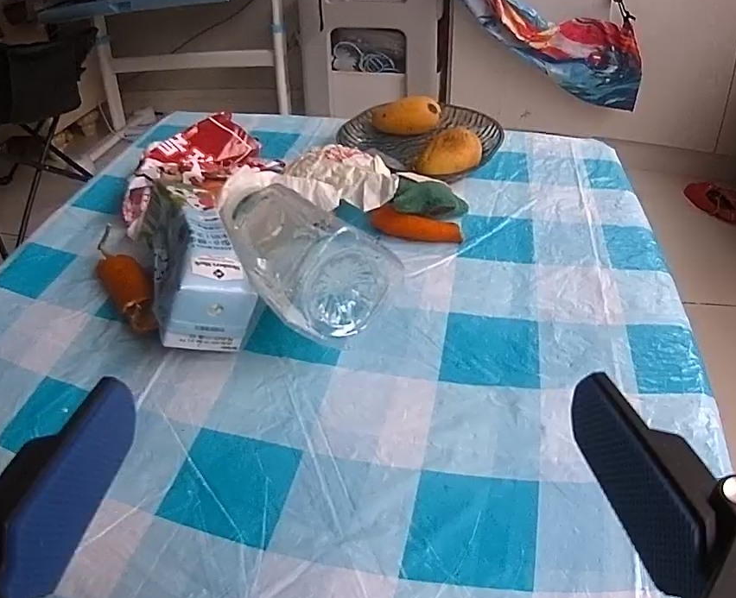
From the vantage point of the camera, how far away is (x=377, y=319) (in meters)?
0.314

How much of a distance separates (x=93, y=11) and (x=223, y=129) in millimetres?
966

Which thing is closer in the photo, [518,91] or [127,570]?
[127,570]

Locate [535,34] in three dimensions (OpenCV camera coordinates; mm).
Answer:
(397, -604, 1083)

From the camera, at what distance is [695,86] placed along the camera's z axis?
3.683 ft

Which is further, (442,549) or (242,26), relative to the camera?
(242,26)

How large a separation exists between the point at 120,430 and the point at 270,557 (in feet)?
0.425

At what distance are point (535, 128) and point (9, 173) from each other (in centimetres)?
155.5

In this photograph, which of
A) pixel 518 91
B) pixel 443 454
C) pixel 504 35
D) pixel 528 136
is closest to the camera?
pixel 443 454

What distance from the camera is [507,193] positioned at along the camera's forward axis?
0.418 meters

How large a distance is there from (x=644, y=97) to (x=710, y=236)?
403 millimetres

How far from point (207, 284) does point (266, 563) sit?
5.37 inches

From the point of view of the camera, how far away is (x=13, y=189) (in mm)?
1296

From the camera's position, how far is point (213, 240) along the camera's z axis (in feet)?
0.912

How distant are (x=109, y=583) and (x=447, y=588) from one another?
139mm

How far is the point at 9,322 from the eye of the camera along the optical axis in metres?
0.302

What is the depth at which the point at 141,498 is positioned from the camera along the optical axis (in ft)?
0.720

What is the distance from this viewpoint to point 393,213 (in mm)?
371

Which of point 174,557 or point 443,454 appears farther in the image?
point 443,454

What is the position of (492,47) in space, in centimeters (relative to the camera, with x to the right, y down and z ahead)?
(31.4, -61.0, 117.7)

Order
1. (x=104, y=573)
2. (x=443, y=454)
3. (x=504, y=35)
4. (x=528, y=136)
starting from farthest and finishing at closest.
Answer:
(x=504, y=35) > (x=528, y=136) > (x=443, y=454) > (x=104, y=573)

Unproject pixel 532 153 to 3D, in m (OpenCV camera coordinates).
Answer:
(0.157, -0.135, 0.472)

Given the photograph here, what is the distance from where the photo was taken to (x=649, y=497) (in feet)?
0.254
